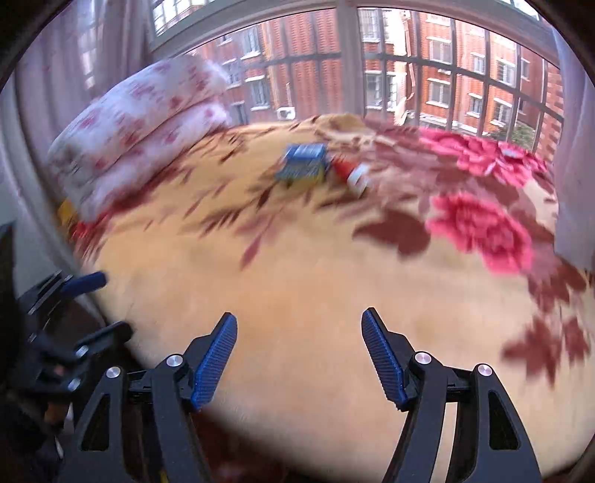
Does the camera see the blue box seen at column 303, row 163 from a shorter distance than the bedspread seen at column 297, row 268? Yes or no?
No.
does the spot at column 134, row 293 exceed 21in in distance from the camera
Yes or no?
No.
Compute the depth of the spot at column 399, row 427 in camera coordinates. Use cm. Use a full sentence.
The spot at column 399, row 427 appears at a camera distance of 12.1cm.
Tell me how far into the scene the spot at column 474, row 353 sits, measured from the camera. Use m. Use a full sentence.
From where the picture was taken, the spot at column 474, row 353 is about 0.149m away.
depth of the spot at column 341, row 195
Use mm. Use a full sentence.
The spot at column 341, row 195 lies at roughly 346mm from the camera.
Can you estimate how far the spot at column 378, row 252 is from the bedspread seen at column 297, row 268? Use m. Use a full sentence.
The straight-line distance between the bedspread seen at column 297, row 268 and the spot at column 378, row 252 is 0.101m.
